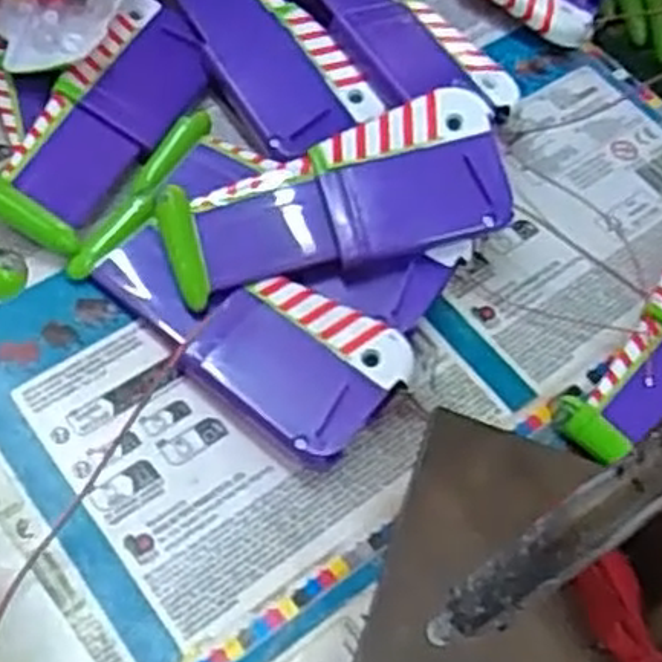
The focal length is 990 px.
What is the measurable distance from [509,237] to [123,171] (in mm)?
149

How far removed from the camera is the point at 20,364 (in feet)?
1.086

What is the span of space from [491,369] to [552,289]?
0.042m

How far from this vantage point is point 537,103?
1.372 feet

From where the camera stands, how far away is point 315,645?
0.298 metres

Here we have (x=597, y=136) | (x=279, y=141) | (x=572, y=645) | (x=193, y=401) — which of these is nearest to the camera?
(x=572, y=645)

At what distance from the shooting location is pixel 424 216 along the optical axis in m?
0.344

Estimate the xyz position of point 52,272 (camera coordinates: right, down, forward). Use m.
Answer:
(-0.099, -0.021, 0.349)

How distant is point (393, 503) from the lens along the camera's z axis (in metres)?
0.324

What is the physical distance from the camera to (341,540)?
0.316m

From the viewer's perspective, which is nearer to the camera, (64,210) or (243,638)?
(243,638)

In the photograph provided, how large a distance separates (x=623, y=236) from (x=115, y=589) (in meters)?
0.229

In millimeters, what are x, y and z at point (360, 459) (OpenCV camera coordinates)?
(9, 42, 330)

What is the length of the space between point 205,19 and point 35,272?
12.8 centimetres

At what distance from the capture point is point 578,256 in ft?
1.254

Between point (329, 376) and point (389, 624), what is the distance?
0.259 feet

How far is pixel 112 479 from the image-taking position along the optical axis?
1.035 feet

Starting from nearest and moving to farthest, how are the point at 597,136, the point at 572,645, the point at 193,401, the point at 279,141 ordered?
the point at 572,645 < the point at 193,401 < the point at 279,141 < the point at 597,136

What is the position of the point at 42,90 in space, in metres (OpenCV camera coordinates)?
(-0.111, -0.092, 0.373)

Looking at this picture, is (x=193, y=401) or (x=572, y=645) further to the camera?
(x=193, y=401)

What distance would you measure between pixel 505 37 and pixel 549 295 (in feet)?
0.440

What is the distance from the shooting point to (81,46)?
37.1 cm
